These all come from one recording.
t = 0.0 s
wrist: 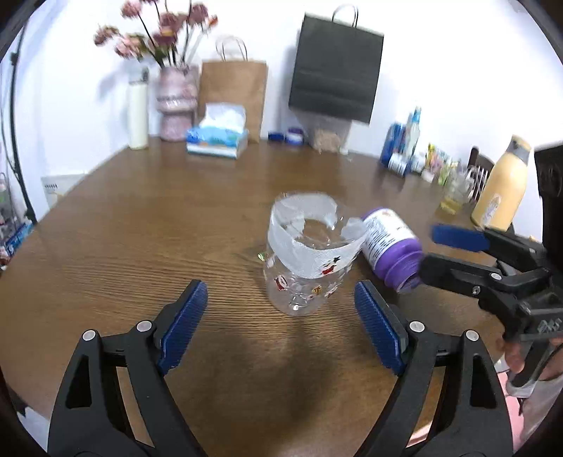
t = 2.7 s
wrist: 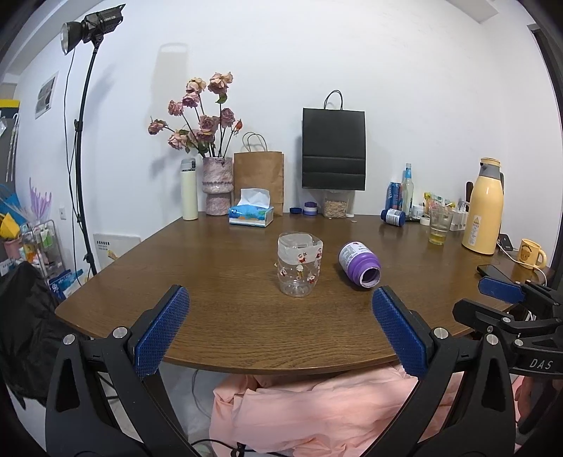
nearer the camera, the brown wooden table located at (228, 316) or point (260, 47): The brown wooden table located at (228, 316).
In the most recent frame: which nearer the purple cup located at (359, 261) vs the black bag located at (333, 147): The purple cup.
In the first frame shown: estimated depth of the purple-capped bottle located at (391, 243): 0.209 meters.
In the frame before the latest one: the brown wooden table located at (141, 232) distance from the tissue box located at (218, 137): 0.305 meters.
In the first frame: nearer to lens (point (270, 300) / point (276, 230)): Point (276, 230).
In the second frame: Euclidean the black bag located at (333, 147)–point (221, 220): 0.503 meters.
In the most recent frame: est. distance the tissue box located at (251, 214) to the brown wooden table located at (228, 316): 0.455 meters.
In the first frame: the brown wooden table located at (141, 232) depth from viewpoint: 0.233 meters.
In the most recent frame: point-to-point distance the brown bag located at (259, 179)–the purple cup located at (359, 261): 0.611 meters.
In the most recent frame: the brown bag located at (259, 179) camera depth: 0.865 meters.
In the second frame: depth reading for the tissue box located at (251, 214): 0.706 meters.
